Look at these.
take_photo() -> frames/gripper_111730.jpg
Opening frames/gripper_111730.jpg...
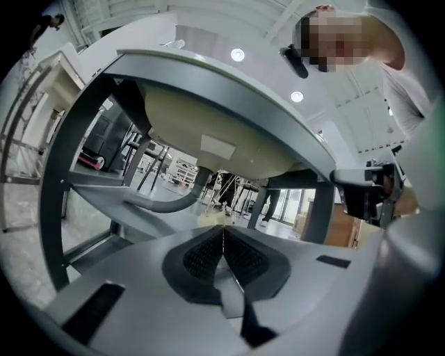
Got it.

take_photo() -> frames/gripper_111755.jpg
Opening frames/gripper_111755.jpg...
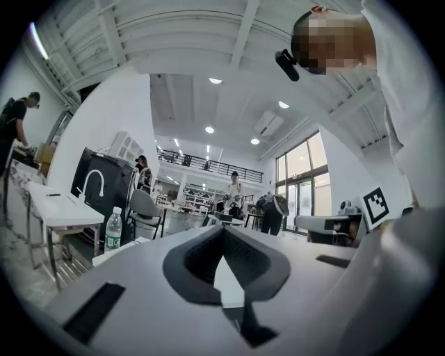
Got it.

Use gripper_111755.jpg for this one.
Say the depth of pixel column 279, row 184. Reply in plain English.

217.4 in, roughly.

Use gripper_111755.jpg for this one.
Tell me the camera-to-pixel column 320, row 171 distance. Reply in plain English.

Estimated at 125.9 in.

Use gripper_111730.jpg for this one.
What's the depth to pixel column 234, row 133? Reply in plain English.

Roughly 8.2 in from the viewpoint.

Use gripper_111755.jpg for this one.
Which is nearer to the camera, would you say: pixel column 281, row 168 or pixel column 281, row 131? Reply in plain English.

That would be pixel column 281, row 131.

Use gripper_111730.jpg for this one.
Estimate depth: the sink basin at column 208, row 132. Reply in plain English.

Its depth is about 8.7 in.

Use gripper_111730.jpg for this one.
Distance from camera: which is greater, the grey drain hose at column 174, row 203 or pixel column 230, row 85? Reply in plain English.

The grey drain hose at column 174, row 203 sits farther back.

